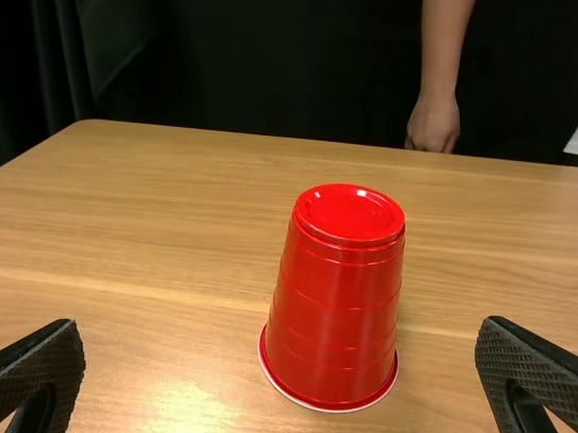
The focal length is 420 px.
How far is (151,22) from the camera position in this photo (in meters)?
0.658

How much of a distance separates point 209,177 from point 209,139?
0.121 m

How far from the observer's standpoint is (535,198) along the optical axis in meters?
0.505

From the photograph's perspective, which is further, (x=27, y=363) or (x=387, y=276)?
(x=387, y=276)

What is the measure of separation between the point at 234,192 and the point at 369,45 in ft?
1.197

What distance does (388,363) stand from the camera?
26.4 centimetres

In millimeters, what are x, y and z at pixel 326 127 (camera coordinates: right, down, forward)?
(66, -157, 734)

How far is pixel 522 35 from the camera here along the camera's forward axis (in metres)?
0.606

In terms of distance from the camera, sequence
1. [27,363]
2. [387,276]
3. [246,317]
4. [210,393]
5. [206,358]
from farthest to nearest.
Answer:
[246,317]
[206,358]
[210,393]
[387,276]
[27,363]

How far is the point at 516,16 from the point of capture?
1.958ft

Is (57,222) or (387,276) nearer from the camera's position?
(387,276)

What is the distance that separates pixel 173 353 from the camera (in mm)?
281

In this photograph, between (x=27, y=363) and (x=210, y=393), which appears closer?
(x=27, y=363)

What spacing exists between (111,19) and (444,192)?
0.566 m

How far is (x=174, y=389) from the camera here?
0.258 meters

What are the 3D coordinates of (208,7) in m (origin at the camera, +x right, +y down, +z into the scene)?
(-0.128, -0.332, 0.647)

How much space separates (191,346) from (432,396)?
0.526ft

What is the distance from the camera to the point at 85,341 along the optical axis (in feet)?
0.929

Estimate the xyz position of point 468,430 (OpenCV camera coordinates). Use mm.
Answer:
(105, 126, 251)

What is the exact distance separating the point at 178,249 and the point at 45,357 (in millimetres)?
314

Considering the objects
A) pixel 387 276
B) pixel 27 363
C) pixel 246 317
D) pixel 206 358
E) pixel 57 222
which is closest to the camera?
pixel 27 363

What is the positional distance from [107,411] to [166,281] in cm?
11.6

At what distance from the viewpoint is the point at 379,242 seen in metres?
0.214
